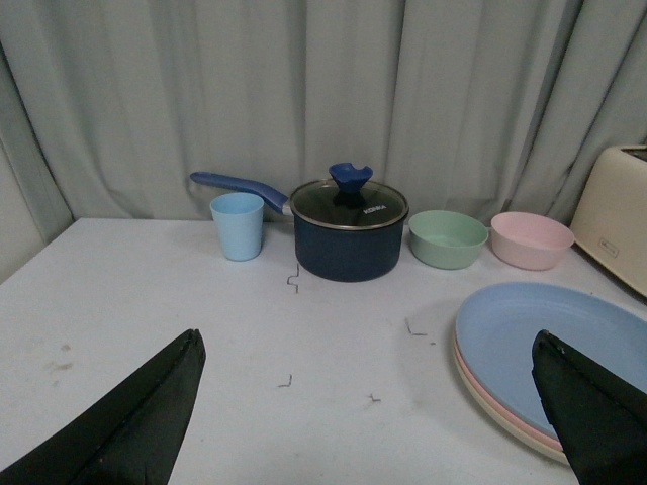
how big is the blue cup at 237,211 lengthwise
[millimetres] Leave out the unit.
100
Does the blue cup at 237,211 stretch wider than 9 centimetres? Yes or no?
No
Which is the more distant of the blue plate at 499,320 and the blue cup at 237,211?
blue cup
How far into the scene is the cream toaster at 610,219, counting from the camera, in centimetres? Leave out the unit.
58.0
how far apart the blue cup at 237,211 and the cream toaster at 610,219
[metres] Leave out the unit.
0.547
